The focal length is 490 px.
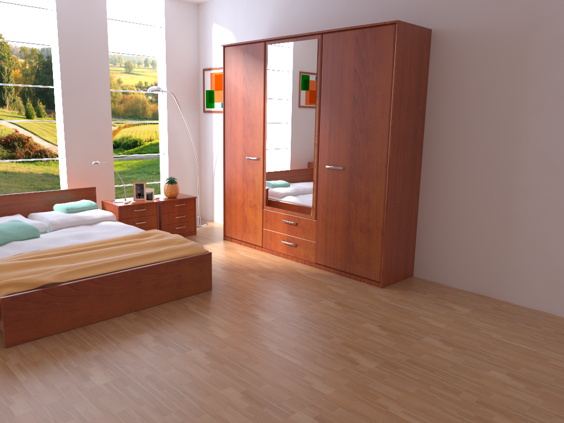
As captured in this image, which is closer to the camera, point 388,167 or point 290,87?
point 388,167

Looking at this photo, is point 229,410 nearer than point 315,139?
Yes

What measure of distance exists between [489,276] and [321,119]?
1798 mm

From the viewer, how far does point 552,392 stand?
2403 mm

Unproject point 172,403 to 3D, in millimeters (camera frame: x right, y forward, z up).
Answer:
(-505, 2247, -885)

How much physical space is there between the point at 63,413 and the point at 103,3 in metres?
4.25

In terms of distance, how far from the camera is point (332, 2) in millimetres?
4401

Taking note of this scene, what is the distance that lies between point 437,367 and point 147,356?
5.18 feet

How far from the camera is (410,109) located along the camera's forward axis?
372cm

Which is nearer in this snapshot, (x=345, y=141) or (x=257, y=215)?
(x=345, y=141)

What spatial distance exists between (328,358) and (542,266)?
176cm

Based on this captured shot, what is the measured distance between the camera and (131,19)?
7.06 metres

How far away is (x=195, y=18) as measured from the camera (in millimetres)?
5789

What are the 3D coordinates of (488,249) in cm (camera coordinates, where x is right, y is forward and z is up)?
(155, 365, -29)

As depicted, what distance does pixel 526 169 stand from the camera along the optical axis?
340 centimetres

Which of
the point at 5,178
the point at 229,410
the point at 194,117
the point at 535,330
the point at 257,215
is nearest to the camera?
the point at 229,410

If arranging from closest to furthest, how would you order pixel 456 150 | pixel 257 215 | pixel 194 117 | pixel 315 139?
pixel 456 150 → pixel 315 139 → pixel 257 215 → pixel 194 117

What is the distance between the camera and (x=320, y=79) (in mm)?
4024

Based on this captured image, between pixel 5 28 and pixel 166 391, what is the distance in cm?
586

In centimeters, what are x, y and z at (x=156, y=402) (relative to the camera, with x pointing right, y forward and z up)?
(-58, 225, -88)

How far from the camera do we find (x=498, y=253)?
360 centimetres

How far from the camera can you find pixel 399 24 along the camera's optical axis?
3456 mm

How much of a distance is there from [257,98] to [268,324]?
7.58 feet
